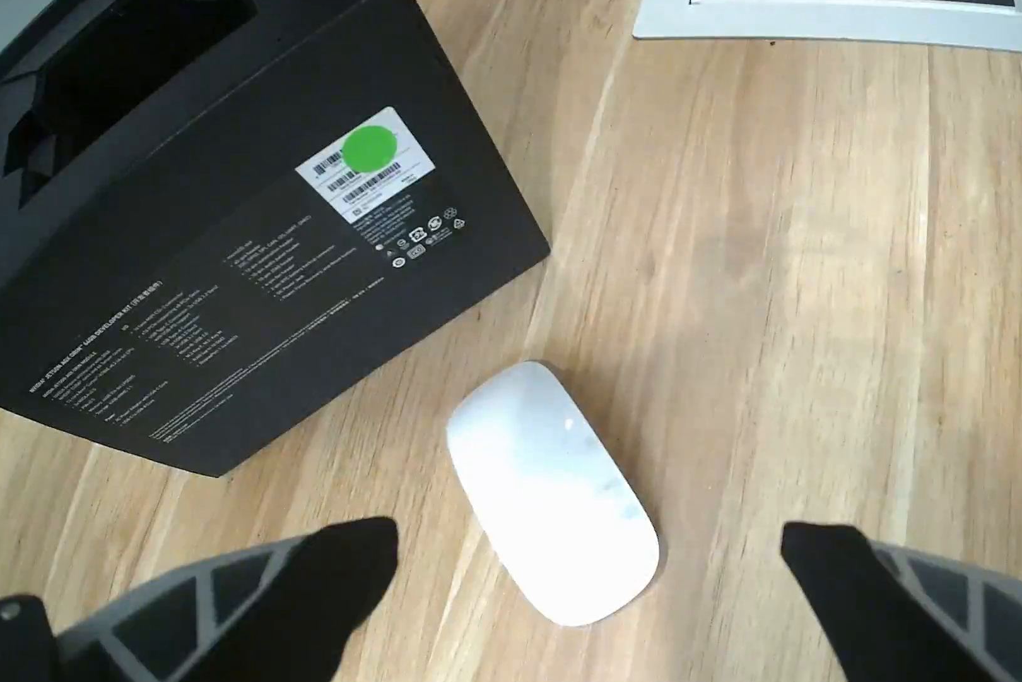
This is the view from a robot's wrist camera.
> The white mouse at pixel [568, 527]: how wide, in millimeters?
Roughly 61 millimeters.
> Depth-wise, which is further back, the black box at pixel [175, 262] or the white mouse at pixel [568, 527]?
The white mouse.
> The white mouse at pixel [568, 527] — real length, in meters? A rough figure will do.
Roughly 0.11 meters.
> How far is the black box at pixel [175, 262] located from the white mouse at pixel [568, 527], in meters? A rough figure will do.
Roughly 0.17 meters.
